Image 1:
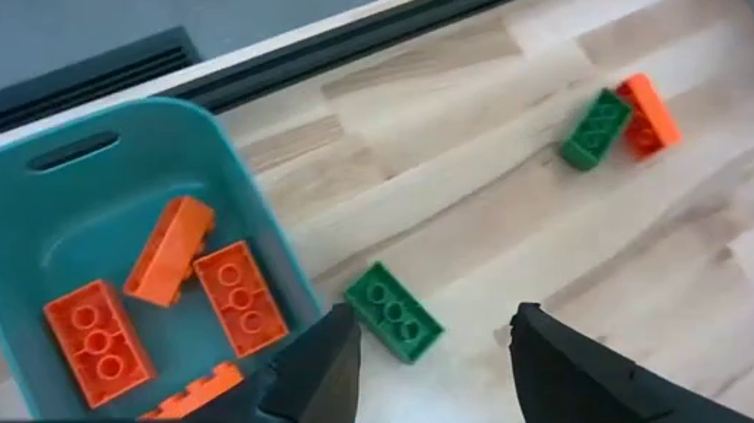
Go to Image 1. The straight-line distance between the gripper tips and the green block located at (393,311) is 19.6 cm.
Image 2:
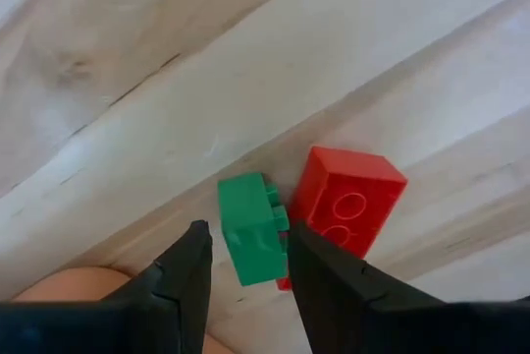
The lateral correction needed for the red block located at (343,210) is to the right.
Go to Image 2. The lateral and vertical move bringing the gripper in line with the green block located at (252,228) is 0.1 cm right and 0.2 cm up.
